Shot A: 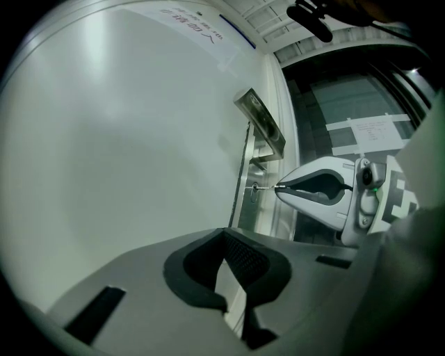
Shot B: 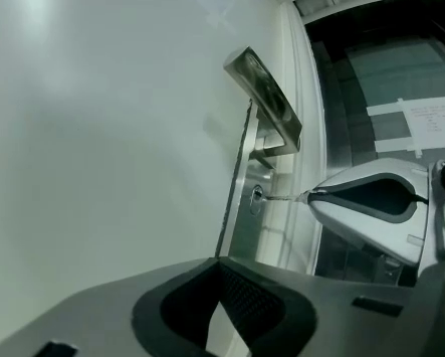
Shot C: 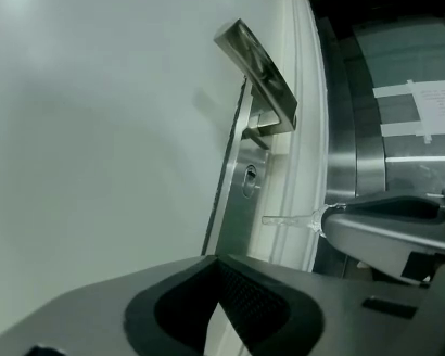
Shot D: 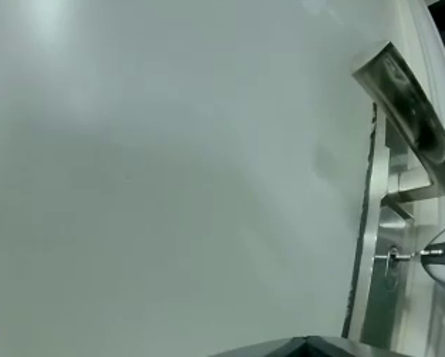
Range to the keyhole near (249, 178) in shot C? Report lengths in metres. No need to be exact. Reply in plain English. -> Roughly 0.19 m.
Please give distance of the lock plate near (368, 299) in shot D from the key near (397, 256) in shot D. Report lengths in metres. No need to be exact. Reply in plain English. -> It comes to 0.05 m.
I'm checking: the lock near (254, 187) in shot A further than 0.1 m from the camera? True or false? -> True
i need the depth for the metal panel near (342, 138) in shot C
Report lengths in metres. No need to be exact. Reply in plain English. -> Looks like 0.44 m.
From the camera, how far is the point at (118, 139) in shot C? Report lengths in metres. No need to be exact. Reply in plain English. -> Around 0.10 m.
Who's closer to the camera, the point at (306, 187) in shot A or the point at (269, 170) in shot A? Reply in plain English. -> The nearer one is the point at (306, 187) in shot A.
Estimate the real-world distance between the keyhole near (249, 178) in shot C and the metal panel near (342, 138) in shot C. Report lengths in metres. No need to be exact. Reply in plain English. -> About 0.44 m.
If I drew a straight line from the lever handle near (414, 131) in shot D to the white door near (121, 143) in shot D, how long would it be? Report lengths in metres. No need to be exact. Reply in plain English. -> Around 0.15 m.
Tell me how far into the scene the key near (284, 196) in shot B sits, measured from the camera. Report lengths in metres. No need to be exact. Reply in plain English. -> It's 0.21 m away.
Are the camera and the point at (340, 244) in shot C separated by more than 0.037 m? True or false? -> True
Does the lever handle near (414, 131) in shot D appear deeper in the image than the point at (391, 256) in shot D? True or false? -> False
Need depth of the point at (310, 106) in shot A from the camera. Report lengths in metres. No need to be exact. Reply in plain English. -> Estimated at 0.50 m.
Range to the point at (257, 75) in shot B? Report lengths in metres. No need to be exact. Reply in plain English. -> It's about 0.10 m away.
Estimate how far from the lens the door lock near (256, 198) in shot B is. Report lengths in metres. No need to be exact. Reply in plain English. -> Approximately 0.18 m.
